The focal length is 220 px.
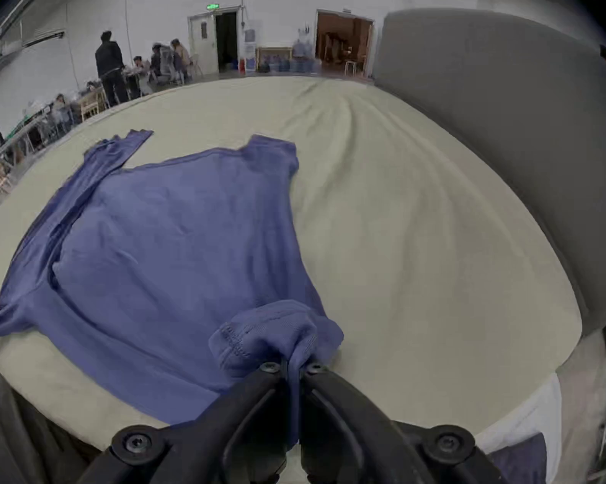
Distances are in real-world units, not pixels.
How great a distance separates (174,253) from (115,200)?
6.55 inches

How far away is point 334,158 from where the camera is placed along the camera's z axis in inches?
12.87

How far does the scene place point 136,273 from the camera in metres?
0.200

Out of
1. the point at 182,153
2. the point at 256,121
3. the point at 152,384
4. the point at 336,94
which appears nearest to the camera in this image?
the point at 152,384

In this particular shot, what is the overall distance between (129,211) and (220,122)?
311 mm

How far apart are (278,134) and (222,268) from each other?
0.974ft

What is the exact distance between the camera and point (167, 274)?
188 millimetres

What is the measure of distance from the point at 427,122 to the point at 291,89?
0.499 m

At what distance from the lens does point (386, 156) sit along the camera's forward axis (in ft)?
1.168

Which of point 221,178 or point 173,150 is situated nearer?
point 221,178

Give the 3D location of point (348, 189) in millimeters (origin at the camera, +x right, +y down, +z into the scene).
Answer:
(60, -69, 275)

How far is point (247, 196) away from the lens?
24.6 cm

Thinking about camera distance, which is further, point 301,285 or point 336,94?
point 336,94

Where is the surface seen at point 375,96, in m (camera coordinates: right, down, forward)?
(0.314, -0.632, 0.777)

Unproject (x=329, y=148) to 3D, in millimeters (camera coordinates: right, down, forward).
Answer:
(46, -160, 351)

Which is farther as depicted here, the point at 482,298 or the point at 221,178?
the point at 221,178

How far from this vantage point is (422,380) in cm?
13.3

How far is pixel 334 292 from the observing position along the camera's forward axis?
0.178m

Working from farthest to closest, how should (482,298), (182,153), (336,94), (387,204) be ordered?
(336,94) > (182,153) > (387,204) > (482,298)

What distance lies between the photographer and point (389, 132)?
44.9 centimetres

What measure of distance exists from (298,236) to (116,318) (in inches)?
8.70

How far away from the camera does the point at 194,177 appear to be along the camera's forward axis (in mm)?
272

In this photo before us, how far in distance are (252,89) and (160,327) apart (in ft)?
2.830
